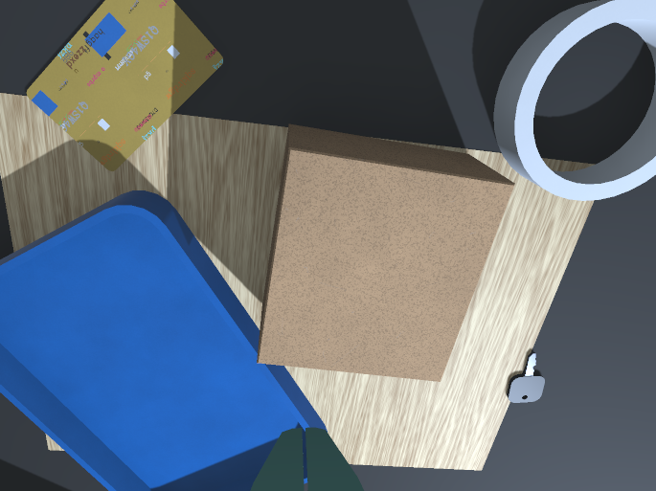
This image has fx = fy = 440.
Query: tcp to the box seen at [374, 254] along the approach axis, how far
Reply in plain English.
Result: Ignoring sideways offset, the box is ahead of the fingertips along the gripper's axis by 104mm.
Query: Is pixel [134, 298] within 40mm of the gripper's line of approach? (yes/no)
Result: no
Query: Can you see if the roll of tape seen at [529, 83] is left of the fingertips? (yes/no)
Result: no
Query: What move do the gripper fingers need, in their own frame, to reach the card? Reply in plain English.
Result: Reaching the card means the fingers travel 82mm left, 74mm up and 158mm forward.
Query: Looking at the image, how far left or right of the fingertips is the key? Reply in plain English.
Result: I need to move sideways to line up with the key, and the move is 162mm right.
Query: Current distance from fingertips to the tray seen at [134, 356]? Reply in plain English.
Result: Measured at the fingertips, my distance to the tray is 215mm.
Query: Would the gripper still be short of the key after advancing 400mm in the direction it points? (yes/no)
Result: no
